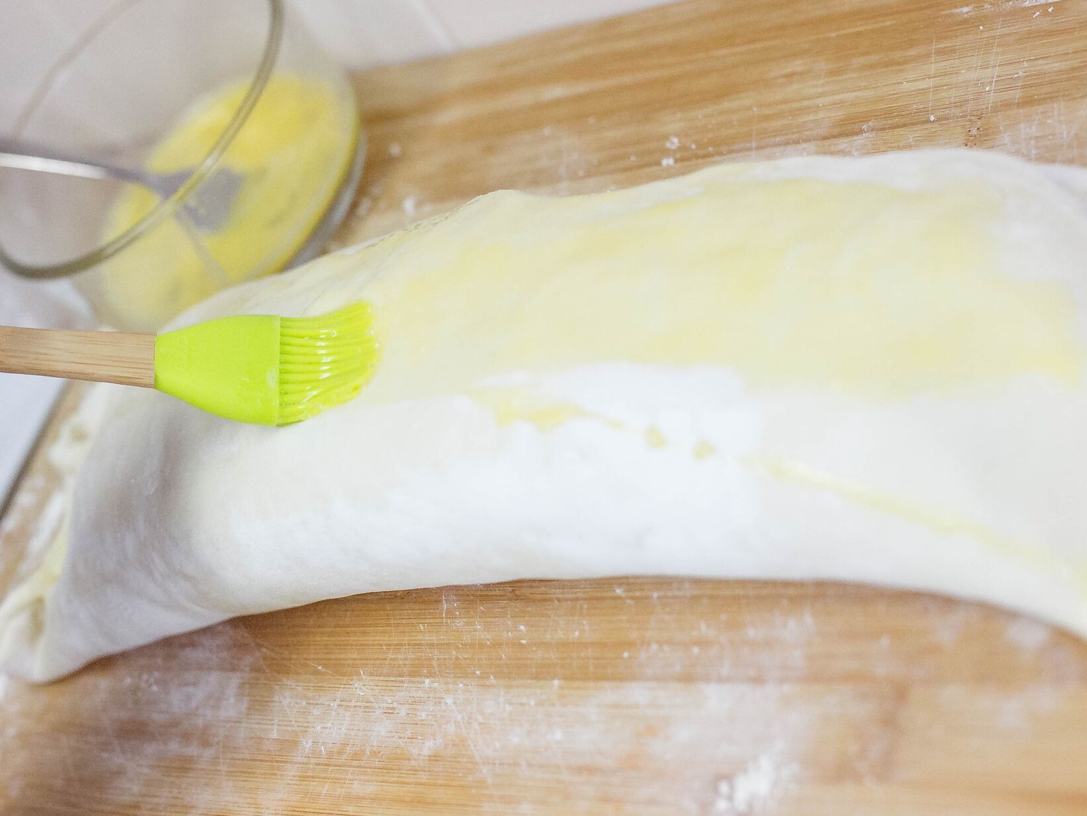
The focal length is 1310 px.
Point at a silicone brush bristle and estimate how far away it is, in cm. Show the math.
Location: (324, 360)
Edge pixels: (278, 423), (368, 305)
Apparent span = √((368 − 278)² + (423 − 305)²) = 148 px
Physical span ≈ 5.2 cm
Depth = focal length × physical span / apparent span = 1310 × 5.2 / 148 = 46.0 cm
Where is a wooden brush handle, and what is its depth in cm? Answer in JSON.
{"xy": [40, 350], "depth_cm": 44.3}
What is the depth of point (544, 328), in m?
0.42
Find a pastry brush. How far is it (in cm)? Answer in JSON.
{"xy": [187, 358], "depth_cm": 44.6}
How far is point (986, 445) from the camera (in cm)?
36.4
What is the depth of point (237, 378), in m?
0.45
